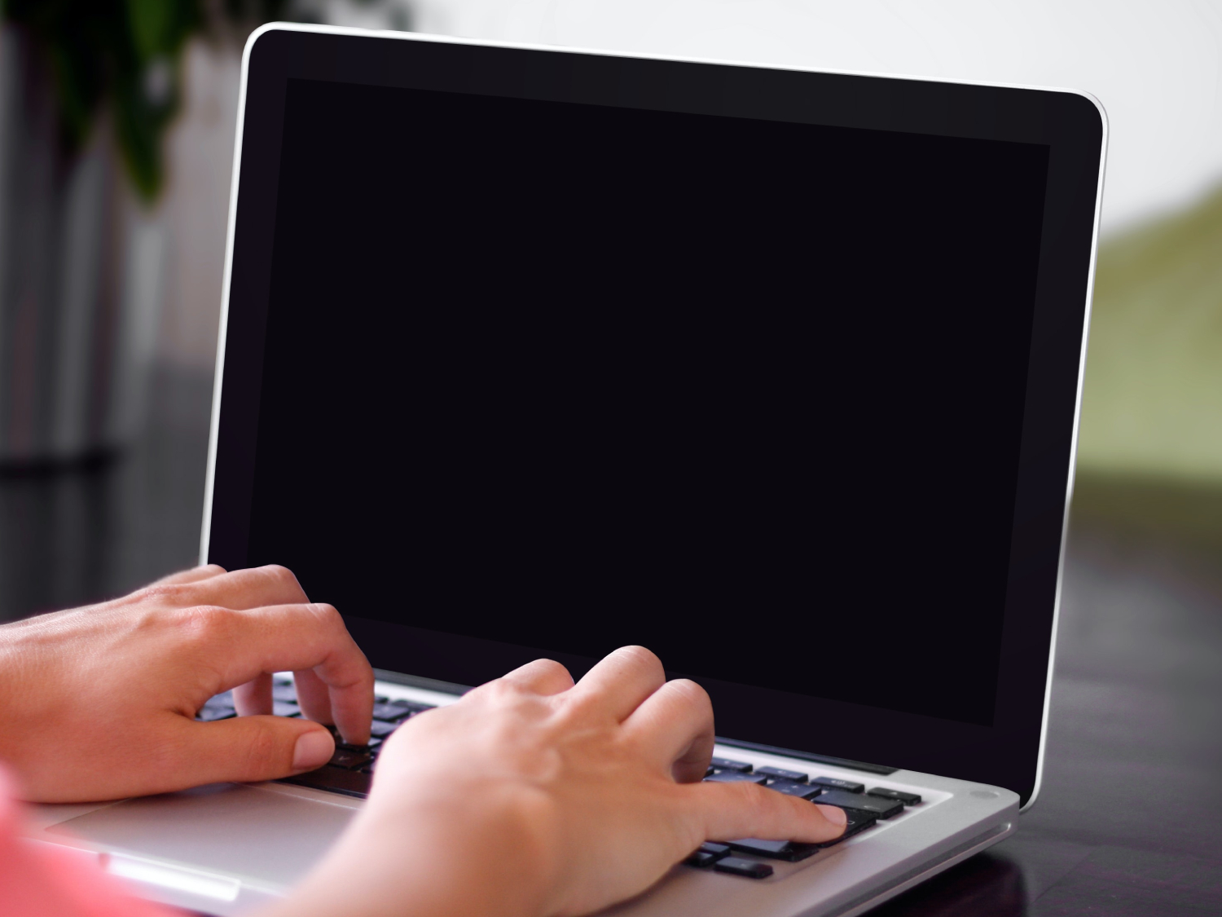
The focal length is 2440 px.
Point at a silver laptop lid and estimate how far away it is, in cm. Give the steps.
Pixel: (666, 379)
Edge pixels: (230, 255), (1064, 490)
Span in the image = √((1064 - 230)² + (490 - 255)²) = 866 px
True span ≈ 30.8 cm
Distance = focal length · true span / span in the image = 2440 · 30.8 / 866 = 86.8 cm
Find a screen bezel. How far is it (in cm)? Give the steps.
Pixel: (762, 102)
Edge pixels: (241, 134), (1062, 506)
Span in the image = √((1062 - 241)² + (506 - 134)²) = 901 px
True span ≈ 31.2 cm
Distance = focal length · true span / span in the image = 2440 · 31.2 / 901 = 84.5 cm
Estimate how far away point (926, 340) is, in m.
0.83
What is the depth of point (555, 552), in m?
0.88
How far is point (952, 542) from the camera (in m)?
0.82
